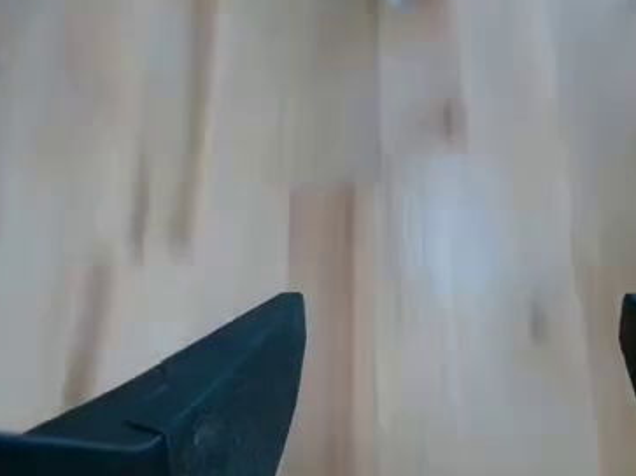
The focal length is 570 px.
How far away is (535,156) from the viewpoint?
269 mm

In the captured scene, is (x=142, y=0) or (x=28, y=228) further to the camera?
(x=142, y=0)

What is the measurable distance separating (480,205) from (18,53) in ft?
0.82

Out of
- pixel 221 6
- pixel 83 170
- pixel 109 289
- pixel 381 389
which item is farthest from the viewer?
pixel 221 6

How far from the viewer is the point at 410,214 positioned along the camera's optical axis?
0.26 m

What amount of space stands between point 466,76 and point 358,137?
0.224ft

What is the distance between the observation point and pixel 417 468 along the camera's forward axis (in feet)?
0.74

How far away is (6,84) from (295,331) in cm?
27.6

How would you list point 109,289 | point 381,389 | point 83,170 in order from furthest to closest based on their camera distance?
1. point 83,170
2. point 109,289
3. point 381,389

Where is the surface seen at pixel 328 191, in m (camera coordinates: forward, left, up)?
(0.273, -0.006, 0.022)

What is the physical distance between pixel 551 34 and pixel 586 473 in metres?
0.22

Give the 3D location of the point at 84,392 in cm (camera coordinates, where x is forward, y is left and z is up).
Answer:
(25.1, 9.3, -6.3)

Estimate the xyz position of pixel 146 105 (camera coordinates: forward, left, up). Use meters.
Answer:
(0.300, 0.084, 0.067)

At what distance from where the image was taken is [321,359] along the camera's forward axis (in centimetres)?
24.5

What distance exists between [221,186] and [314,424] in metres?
0.12

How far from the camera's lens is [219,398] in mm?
74

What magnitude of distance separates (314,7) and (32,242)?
0.601 ft

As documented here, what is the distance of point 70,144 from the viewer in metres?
0.29

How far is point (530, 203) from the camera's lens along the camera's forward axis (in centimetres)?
26.0

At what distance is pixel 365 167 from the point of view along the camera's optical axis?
27.6cm

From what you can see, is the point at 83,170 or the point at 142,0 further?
the point at 142,0

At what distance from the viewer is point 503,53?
0.29 m

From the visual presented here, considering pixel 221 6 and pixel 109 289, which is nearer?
pixel 109 289
